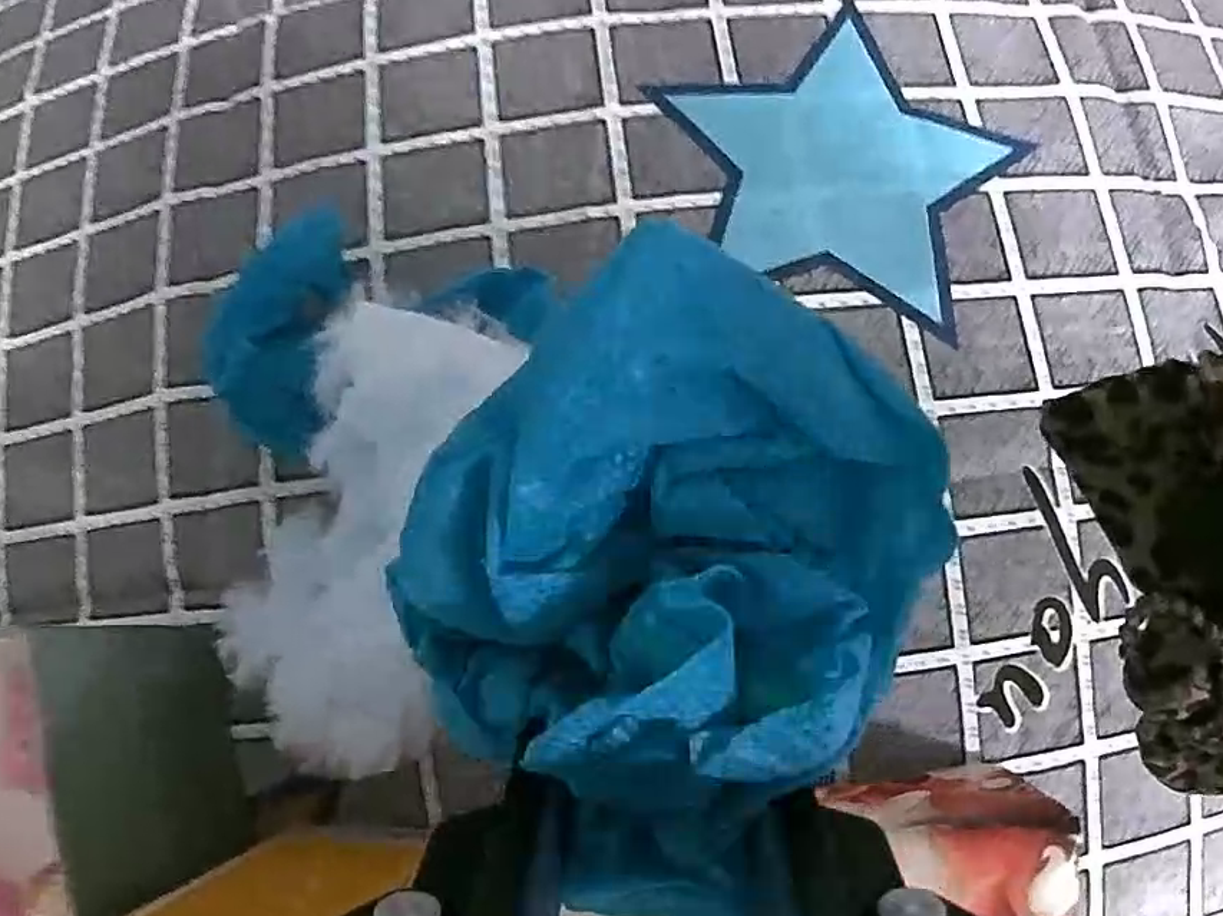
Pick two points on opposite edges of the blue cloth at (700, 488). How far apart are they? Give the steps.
Real size ≈ 5.7 cm
Edges: (555, 776), (795, 303)
Size in the image = √((795 − 555)² + (776 − 303)²) = 530 px
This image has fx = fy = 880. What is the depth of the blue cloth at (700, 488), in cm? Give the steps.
Depth = focal length × real size / size in the image = 880 × 5.7 / 530 = 9.5 cm
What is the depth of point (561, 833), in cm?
10.0
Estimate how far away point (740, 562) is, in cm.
9.2
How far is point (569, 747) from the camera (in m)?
0.092
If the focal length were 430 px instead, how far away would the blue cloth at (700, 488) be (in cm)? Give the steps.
Depth = focal length × real size / size in the image = 430 × 5.7 / 530 = 4.6 cm
